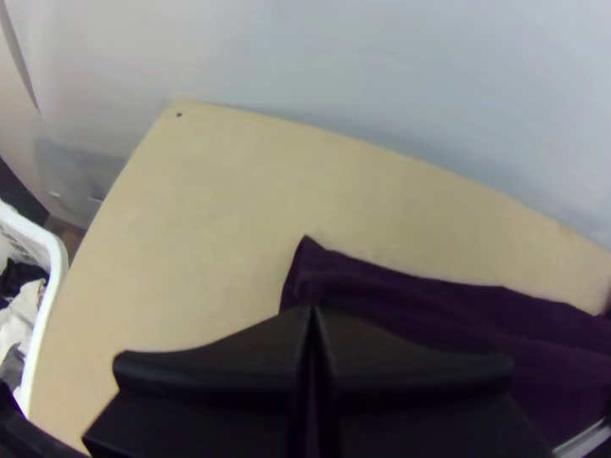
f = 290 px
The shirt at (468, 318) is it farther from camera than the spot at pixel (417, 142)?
nope
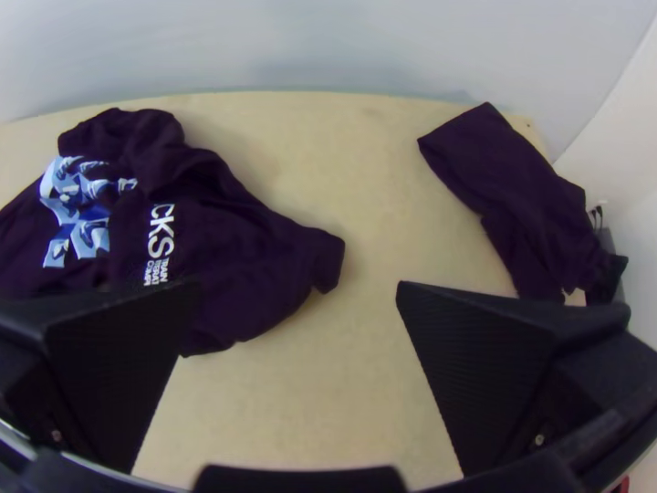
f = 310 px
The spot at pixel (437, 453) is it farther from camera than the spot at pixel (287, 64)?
nope
